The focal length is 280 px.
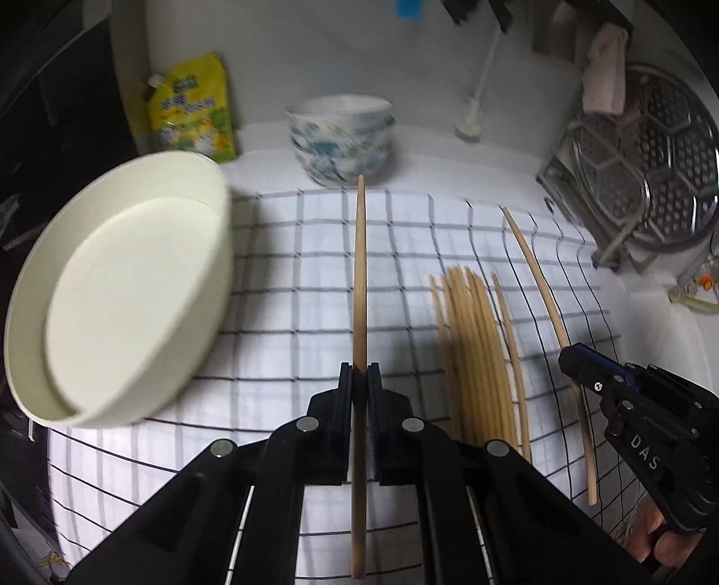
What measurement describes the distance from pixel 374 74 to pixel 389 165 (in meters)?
0.140

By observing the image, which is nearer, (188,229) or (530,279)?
(188,229)

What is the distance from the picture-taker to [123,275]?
19.5 centimetres

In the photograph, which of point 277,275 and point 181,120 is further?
point 181,120

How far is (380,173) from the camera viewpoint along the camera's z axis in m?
0.341

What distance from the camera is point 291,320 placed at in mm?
218

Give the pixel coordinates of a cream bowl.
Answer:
(116,306)

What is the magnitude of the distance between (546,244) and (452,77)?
0.267 metres

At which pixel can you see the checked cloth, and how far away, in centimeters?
(279, 298), 22.7 centimeters

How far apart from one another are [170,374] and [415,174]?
14.47 inches

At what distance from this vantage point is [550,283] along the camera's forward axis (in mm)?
273

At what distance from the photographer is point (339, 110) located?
281 millimetres

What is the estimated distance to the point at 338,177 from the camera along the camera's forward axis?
0.907 feet

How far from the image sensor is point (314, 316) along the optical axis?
22.2cm

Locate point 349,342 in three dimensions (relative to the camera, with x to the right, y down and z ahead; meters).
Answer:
(-0.008, 0.032, 0.214)

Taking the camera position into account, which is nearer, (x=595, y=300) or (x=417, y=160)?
(x=595, y=300)

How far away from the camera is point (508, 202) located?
353 millimetres

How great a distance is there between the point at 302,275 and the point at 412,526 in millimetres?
224

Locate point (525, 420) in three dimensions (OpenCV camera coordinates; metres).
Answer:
(0.142, 0.101, 0.189)
